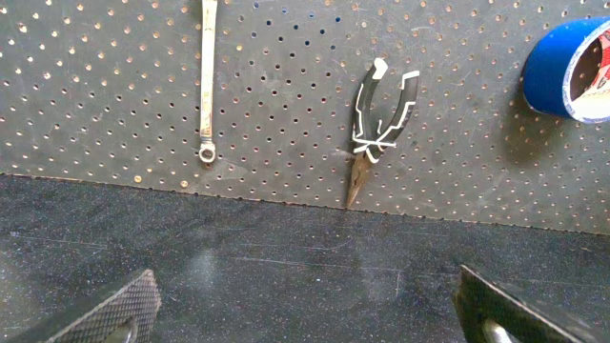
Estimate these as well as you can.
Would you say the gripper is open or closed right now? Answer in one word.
Open
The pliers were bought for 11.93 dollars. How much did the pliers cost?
11.93 dollars
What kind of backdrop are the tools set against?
They are against a dark pegboard full of small holes, above a scuffed black surface.
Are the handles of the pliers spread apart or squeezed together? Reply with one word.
Apart
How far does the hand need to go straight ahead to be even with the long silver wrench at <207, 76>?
roughly 23.9 centimeters
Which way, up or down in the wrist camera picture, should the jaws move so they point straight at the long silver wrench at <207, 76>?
up
